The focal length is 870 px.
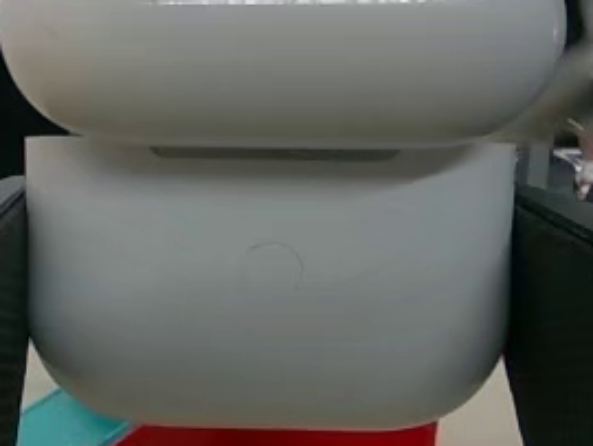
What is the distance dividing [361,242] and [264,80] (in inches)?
0.73

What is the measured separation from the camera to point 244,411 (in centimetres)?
9.1

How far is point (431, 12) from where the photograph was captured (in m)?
0.077

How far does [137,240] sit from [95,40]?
0.020 meters

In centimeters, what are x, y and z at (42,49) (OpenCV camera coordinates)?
(-2.4, -1.7, 7.9)

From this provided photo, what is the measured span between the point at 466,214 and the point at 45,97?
43 mm

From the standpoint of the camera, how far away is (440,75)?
0.257 ft

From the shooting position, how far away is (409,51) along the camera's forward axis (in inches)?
3.05

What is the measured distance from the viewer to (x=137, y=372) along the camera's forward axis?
0.292 feet

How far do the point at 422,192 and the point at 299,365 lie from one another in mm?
21

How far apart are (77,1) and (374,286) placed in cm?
3.9

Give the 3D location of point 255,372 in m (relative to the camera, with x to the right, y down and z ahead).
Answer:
(-0.004, 0.015, 0.088)

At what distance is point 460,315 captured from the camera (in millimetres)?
86

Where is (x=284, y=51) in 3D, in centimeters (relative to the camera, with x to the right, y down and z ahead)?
(-0.1, -1.5, 7.7)

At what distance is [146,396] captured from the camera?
0.298ft

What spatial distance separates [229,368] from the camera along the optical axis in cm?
8.8

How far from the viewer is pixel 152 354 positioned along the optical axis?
0.287 feet

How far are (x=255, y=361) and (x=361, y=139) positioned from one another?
24 millimetres
